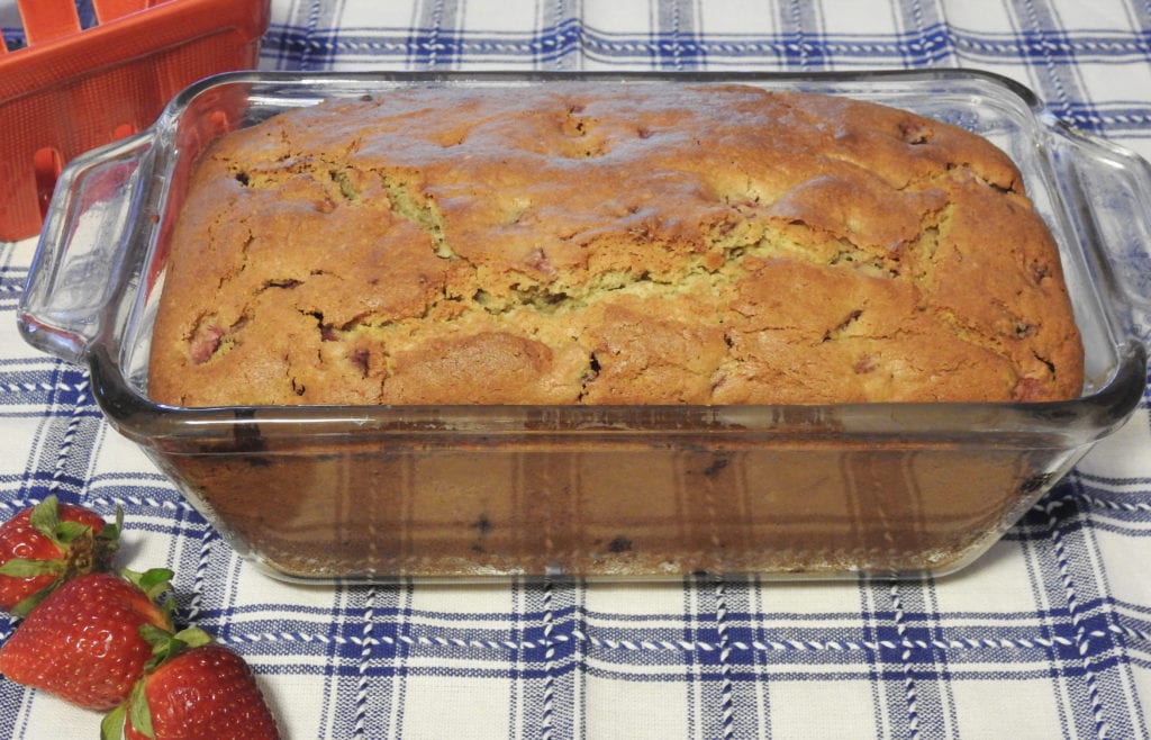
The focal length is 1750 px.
How far off is the baked bread loaf located at (606, 255) from the glass dish handle located at (83, 250)? -> 12.8 centimetres
Tell me the width of the glass dish handle located at (83, 250) in the real world. -> 2.2 centimetres
Give me a length estimate for the baked bread loaf located at (606, 255). -> 20.7 centimetres
